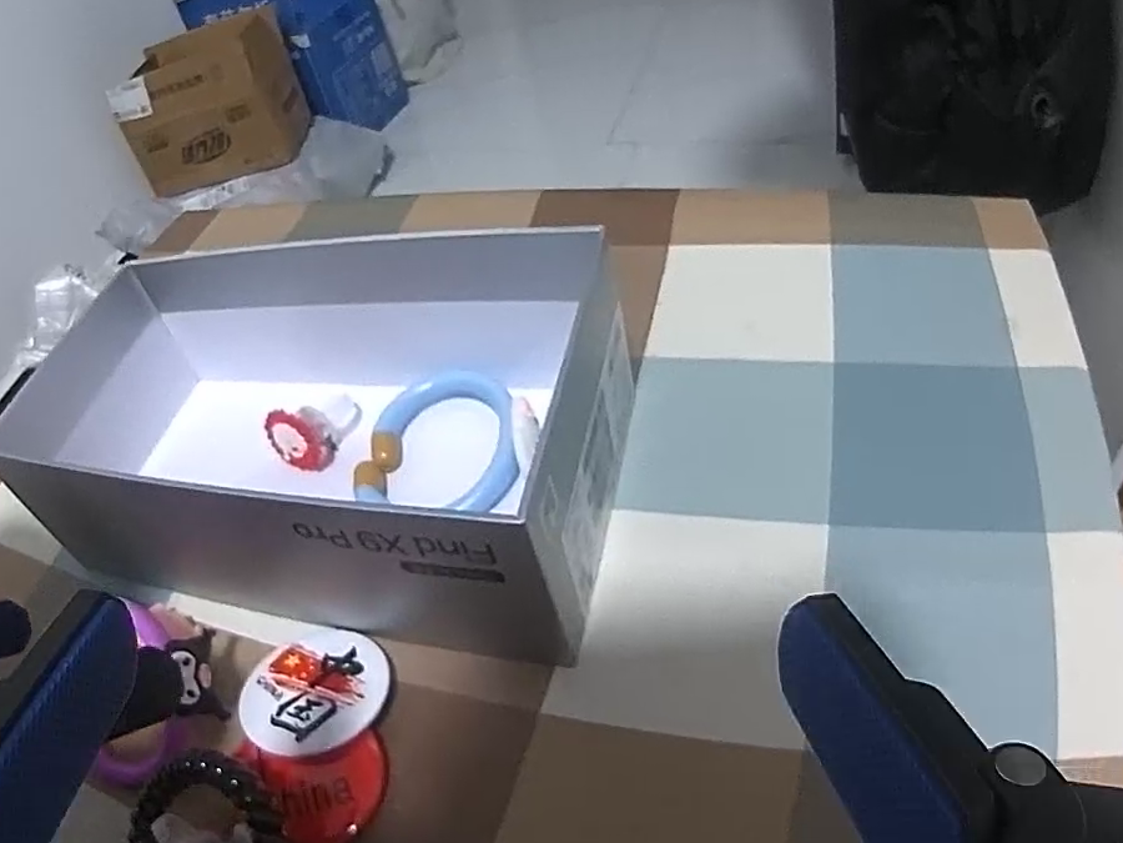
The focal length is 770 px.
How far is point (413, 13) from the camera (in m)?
1.476
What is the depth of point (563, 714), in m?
0.169
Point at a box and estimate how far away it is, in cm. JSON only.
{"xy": [131, 441], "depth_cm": 27.0}
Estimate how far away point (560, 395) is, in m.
0.160
